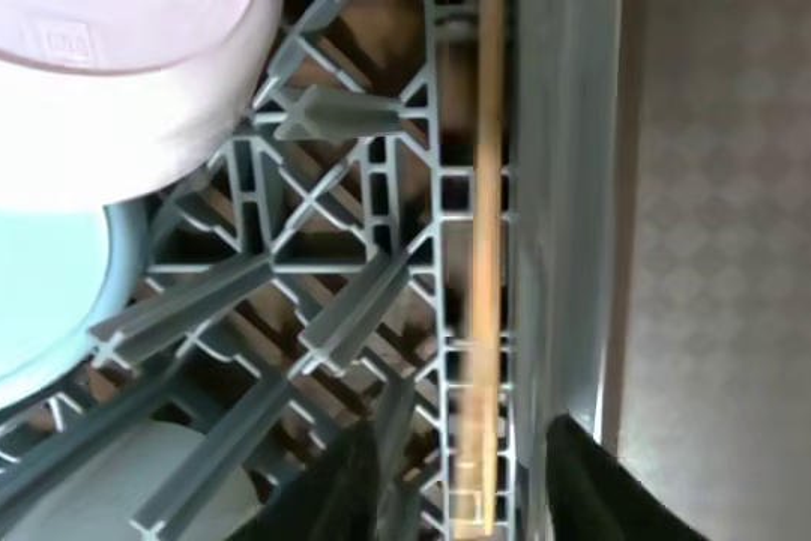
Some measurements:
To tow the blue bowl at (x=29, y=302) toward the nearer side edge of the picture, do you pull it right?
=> no
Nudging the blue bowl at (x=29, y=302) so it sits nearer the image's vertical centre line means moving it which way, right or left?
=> right
